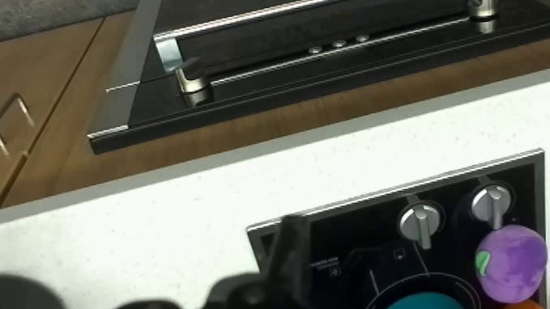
### what is distance of the surface at x=57, y=239 to the camera
Use centimetres. Format: JSON
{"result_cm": 56.4}

### what is distance of the surface at x=413, y=78 to the camera
Use centimetres. Format: JSON
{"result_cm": 63.3}

### what is distance of the surface at x=115, y=222 to the camera
Use centimetres. Format: JSON
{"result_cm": 56.2}

### what is distance of the surface at x=419, y=298 to the camera
Use centimetres. Format: JSON
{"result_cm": 60.8}

### what is distance of the surface at x=24, y=179 to the camera
Use centimetres. Format: JSON
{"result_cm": 67.8}

### what is distance of the surface at x=260, y=65 to the camera
Use centimetres. Format: JSON
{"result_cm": 73.2}

### How far away does the surface at x=88, y=76 sit from the point where this was shot, in centimetres? Format: JSON
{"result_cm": 94.7}

